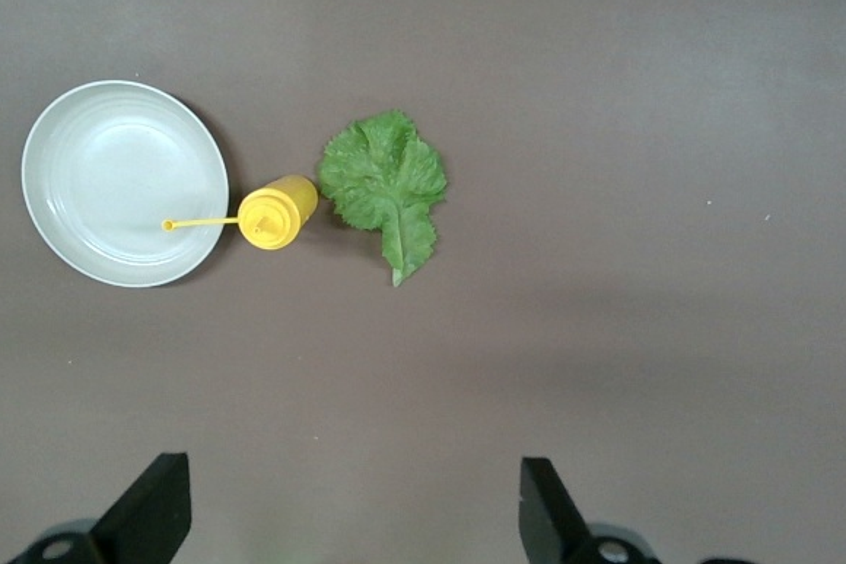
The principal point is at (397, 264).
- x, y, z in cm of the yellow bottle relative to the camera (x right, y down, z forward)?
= [-9.1, -4.0, 41.9]
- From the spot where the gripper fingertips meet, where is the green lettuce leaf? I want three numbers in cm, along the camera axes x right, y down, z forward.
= [-0.4, -14.7, 39.0]
